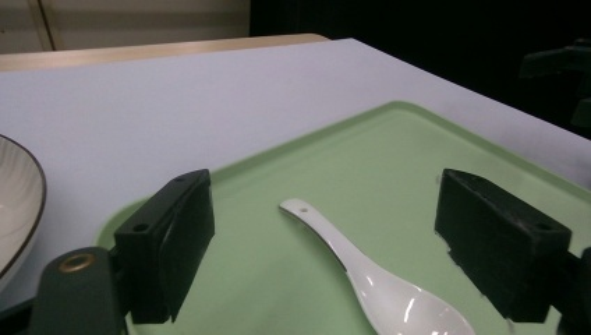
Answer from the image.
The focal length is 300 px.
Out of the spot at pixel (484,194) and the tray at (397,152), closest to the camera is the spot at pixel (484,194).
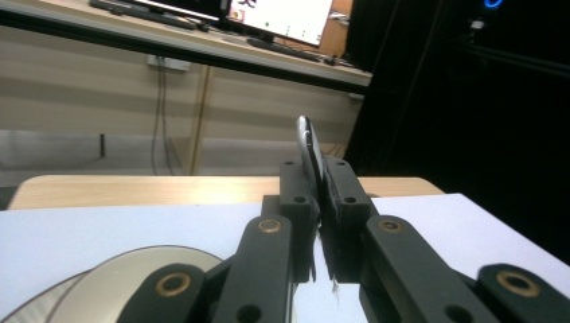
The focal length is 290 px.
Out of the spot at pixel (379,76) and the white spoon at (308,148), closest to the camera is the white spoon at (308,148).
